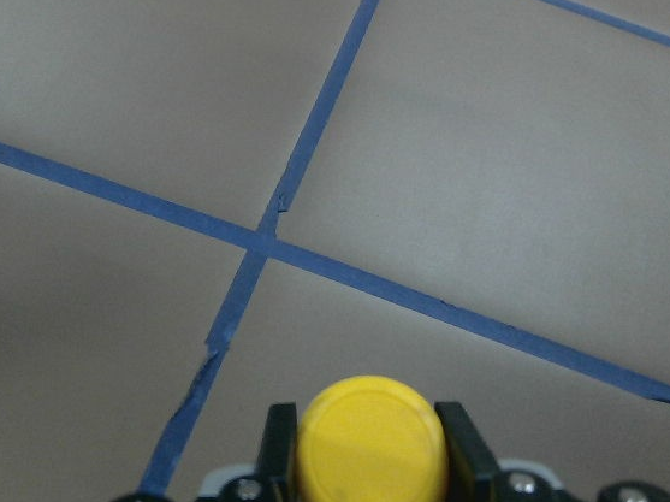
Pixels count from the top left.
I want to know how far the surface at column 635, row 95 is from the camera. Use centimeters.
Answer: I'd say 33.7 cm.
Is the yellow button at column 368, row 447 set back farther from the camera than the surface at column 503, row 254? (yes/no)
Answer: no
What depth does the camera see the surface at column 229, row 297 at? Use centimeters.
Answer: Maybe 24.3 cm.
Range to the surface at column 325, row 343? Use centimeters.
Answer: I'd say 24.1 cm.
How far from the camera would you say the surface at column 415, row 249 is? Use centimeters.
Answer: Close to 26.7 cm.
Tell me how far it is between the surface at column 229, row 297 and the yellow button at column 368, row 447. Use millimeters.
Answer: Estimated: 126 mm.
